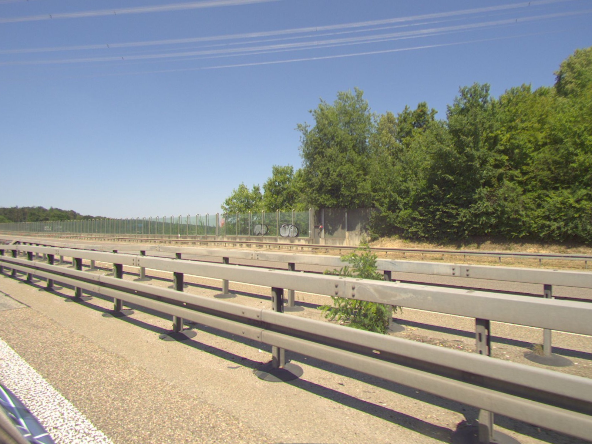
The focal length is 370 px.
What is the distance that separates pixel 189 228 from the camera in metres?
45.6

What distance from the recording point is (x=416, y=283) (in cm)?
1129

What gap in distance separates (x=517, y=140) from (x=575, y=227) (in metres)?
6.63

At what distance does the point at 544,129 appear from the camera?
84.3 ft

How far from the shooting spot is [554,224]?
22.5 meters

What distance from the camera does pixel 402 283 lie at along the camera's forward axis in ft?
36.5

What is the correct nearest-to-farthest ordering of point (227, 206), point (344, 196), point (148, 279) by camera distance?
point (148, 279) → point (344, 196) → point (227, 206)

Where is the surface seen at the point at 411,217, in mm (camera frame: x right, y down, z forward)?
(8920, -342, 28405)

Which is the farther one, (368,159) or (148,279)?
(368,159)

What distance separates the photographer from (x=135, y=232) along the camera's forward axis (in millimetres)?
55074

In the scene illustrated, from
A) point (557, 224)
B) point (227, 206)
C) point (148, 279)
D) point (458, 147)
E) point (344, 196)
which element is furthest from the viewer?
point (227, 206)

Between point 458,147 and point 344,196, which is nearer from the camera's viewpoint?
point 458,147

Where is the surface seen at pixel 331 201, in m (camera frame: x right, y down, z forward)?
(3.09, -1.74, 31.73)

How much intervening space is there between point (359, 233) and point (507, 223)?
38.0 feet

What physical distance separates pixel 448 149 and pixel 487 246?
23.2 feet

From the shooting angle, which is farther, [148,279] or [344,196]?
[344,196]

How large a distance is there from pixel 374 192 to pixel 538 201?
11741 mm

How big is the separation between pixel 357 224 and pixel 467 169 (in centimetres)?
1030

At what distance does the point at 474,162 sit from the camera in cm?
2467

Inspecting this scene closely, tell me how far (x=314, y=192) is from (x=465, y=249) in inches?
589

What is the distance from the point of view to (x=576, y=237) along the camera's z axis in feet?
74.2

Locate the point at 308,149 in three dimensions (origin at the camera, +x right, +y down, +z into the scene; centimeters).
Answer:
(108, -628, 3288)

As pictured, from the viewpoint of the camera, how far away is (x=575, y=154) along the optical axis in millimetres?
22401
